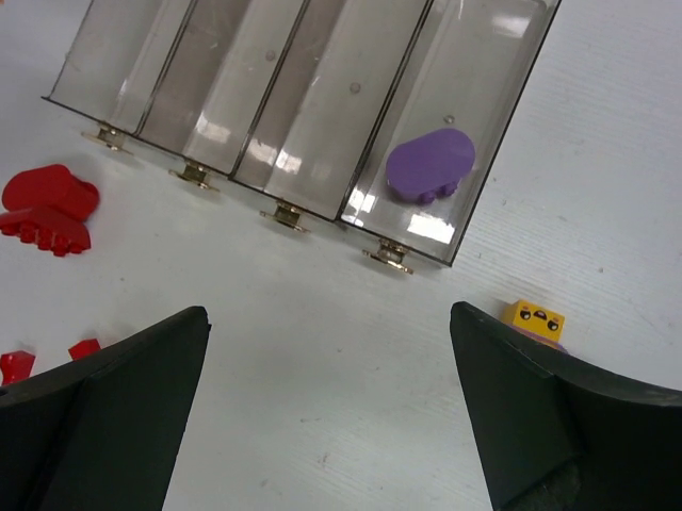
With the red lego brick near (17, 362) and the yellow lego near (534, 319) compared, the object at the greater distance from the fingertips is the red lego brick.
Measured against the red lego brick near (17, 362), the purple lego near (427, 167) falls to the right in the image.
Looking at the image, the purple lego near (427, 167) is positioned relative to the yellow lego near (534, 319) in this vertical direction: up.
